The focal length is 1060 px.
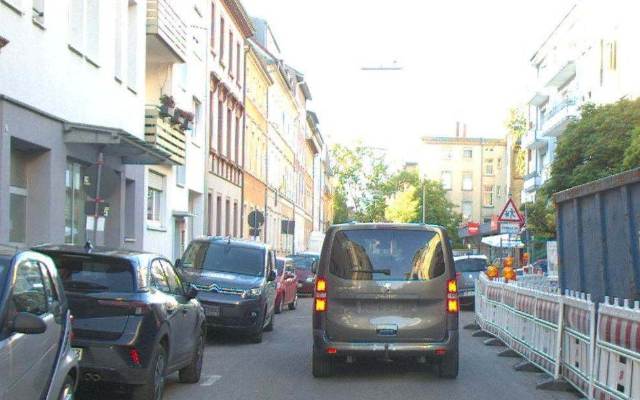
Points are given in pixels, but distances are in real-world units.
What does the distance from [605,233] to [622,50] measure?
36745 mm

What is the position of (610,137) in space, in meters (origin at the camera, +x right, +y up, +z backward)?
(6.43, 1.34, -23.07)

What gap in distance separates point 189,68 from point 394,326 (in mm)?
22166

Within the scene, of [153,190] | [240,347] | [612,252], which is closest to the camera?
[612,252]

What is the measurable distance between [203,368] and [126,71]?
41.7 ft

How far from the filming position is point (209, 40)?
37201 mm

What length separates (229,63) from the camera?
4274 cm

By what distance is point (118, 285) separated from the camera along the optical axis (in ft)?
33.5

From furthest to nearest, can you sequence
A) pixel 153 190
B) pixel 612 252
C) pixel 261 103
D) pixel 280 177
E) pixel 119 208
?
pixel 280 177, pixel 261 103, pixel 153 190, pixel 119 208, pixel 612 252

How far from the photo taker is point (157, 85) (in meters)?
31.2

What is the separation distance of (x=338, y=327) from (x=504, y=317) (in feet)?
23.7

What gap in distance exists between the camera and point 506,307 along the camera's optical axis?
18969mm

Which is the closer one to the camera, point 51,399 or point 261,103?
point 51,399

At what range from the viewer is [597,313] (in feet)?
35.6

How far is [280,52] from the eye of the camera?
219 ft

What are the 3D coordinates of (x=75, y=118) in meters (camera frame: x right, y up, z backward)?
(-4.55, 1.44, -20.53)

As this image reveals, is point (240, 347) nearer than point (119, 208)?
Yes

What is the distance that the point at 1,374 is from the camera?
7.31 meters

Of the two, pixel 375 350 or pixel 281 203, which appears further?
pixel 281 203

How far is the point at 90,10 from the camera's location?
73.7 ft

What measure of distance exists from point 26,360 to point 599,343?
5.86 meters

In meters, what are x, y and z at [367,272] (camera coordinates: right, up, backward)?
(0.57, -0.80, -12.43)

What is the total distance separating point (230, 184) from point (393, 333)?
31578 mm
